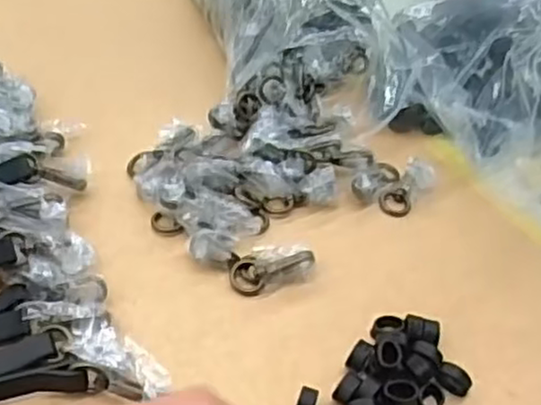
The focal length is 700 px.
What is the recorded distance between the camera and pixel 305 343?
1.424 feet

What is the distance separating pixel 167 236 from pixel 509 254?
9.79 inches

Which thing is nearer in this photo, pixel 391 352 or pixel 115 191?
pixel 391 352

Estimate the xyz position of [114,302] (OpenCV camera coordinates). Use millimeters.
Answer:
(-98, 63, 434)

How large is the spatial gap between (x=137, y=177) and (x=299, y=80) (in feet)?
0.612

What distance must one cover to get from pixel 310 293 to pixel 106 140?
204 mm

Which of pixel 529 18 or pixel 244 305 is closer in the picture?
pixel 244 305

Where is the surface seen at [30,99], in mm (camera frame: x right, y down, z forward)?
(-185, -80, 528)

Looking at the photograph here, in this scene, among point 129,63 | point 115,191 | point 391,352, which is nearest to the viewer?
point 391,352

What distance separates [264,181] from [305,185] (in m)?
0.031

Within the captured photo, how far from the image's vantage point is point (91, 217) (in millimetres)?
485

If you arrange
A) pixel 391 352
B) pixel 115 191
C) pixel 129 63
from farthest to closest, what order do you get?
pixel 129 63, pixel 115 191, pixel 391 352

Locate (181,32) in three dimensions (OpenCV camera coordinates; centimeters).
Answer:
(-8.5, -16.1, 66.0)

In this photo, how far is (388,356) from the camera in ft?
1.371

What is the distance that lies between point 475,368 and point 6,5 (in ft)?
1.743

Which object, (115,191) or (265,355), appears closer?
(265,355)

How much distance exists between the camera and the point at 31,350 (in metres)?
0.395

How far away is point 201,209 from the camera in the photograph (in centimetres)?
48.0

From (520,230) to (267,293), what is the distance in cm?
21.1

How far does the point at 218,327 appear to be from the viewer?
1.431ft

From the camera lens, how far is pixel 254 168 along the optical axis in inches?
20.31

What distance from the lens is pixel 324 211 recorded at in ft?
1.720

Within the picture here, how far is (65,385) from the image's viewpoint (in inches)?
14.87
